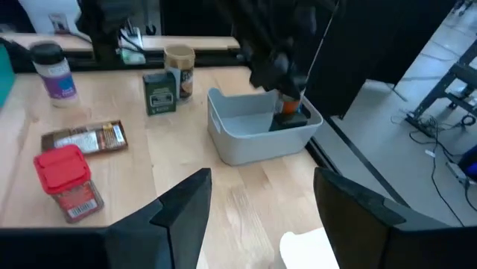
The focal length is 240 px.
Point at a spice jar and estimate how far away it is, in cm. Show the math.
Pixel: (62, 167)
Endpoints: (54, 149), (82, 218)
Apparent span = sqrt((82 - 54)^2 + (218 - 149)^2) = 74 px
True span ≈ 9.6 cm
Distance = focal length * true span / apparent span = 240 * 9.6 / 74 = 31.1 cm
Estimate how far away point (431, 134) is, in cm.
216.1
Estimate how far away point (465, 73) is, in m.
2.037
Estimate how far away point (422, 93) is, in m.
2.781
